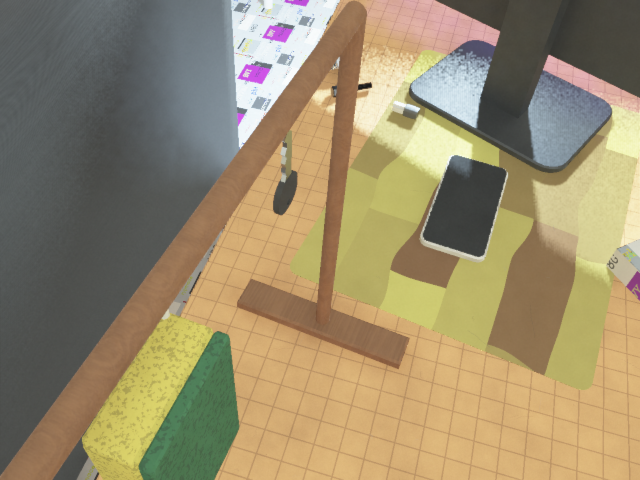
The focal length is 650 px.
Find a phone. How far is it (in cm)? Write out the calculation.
Position in the image: (465, 208)
Opposite edges: (434, 198), (496, 217)
Size in pixels = sqrt((496 - 434)**2 + (217 - 198)**2) = 65 px
Actual size ~ 6.9 cm
Depth = focal length * actual size / size in pixels = 650 * 6.9 / 65 = 69.0 cm
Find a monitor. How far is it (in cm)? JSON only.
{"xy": [517, 69], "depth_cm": 75.7}
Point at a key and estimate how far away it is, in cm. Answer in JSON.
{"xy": [287, 178], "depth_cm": 32.9}
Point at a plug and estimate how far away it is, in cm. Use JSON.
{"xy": [406, 110], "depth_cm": 79.3}
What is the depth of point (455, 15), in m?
0.955
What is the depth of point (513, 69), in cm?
76.0
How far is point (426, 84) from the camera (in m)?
0.829
